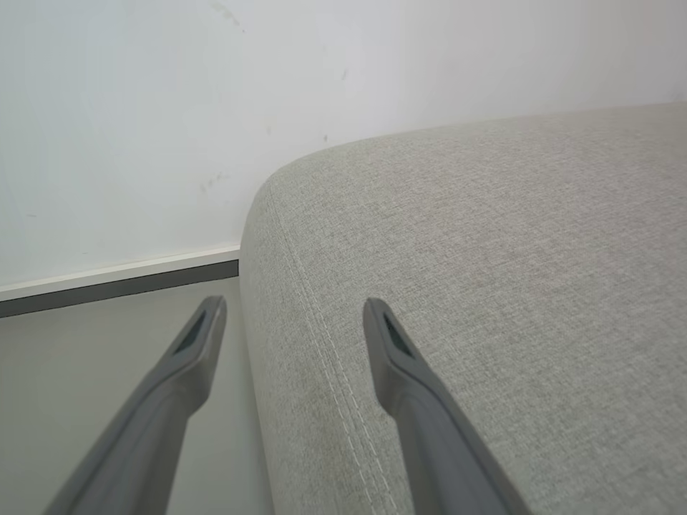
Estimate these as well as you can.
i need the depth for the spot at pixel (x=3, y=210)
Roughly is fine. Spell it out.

Forty-seven centimetres.

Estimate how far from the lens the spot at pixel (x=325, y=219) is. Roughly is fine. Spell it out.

Twenty-four centimetres.

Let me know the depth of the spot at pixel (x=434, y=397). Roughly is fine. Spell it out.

Seven centimetres.

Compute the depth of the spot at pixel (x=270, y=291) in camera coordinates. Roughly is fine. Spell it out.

Twenty-four centimetres.

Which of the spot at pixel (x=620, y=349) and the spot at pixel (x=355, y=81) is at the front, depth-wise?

The spot at pixel (x=620, y=349).

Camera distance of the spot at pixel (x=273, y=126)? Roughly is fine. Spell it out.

Fifty-four centimetres.

